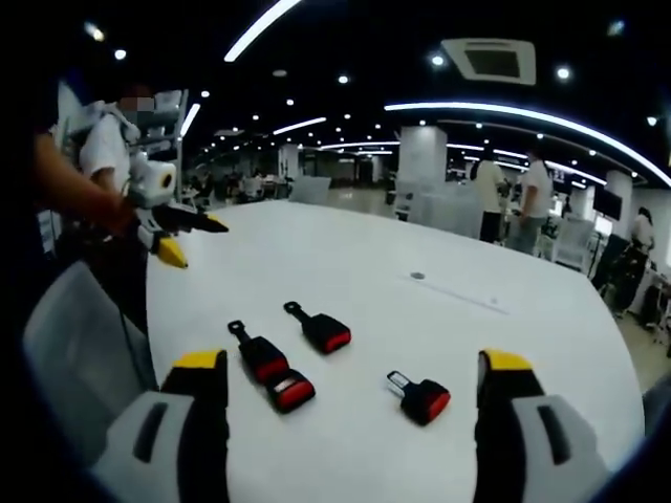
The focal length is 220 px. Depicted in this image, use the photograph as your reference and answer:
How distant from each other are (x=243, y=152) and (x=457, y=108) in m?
5.562

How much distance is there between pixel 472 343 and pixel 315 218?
3.288ft

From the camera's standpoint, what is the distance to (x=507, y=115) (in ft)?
9.233

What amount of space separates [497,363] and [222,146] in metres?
6.782

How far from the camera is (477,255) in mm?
742

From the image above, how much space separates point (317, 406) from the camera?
0.730 feet

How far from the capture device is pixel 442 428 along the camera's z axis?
0.183 meters

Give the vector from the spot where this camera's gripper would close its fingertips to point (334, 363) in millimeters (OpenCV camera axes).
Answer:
(-16, 93, 168)

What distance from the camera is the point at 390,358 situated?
301 mm

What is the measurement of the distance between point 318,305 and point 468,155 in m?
6.458

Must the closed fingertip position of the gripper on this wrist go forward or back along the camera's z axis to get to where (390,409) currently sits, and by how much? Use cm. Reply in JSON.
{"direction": "forward", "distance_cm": 9.3}

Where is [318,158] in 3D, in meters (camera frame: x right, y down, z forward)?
(-0.697, -2.745, 5.754)

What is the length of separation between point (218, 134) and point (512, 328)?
22.249 ft

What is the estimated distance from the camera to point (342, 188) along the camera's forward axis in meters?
5.861

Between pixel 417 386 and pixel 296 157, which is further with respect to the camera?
pixel 296 157

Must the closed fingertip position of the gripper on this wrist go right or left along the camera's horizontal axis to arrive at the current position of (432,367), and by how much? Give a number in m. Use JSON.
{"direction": "right", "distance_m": 0.129}

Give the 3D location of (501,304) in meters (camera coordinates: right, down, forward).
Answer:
(0.384, 0.116, 0.425)

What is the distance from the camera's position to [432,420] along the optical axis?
0.196 meters

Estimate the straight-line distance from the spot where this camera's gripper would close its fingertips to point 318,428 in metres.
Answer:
0.152

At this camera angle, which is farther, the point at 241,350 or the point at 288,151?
the point at 288,151

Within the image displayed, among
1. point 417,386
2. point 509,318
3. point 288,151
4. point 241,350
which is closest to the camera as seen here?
point 417,386

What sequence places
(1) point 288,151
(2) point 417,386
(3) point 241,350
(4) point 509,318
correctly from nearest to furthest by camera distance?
(2) point 417,386 → (3) point 241,350 → (4) point 509,318 → (1) point 288,151

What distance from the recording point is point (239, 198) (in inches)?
202.88

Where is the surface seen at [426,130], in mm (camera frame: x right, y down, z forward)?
(1950, -2957, 4310)

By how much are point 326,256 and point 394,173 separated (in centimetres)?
531.6

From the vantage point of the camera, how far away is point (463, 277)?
1.858 ft

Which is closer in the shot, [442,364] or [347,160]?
[442,364]
